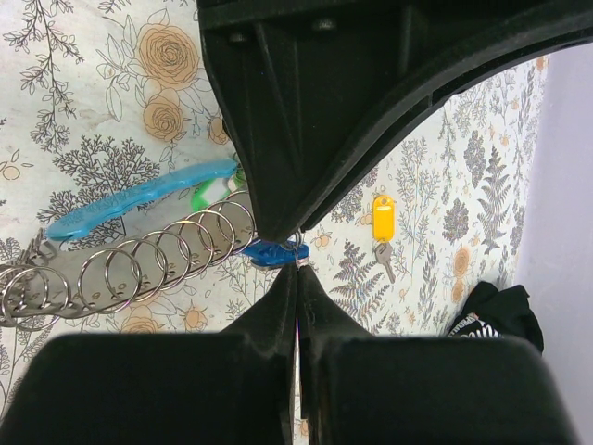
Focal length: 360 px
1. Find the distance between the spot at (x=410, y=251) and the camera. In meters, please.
0.41 m or so.
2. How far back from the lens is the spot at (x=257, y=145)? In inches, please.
5 in from the camera.
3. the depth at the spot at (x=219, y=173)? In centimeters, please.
Maybe 25 cm.
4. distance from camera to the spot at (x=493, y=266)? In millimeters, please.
That's 546 mm.
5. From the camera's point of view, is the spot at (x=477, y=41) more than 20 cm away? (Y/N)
N
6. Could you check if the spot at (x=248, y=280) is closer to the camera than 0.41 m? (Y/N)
Y
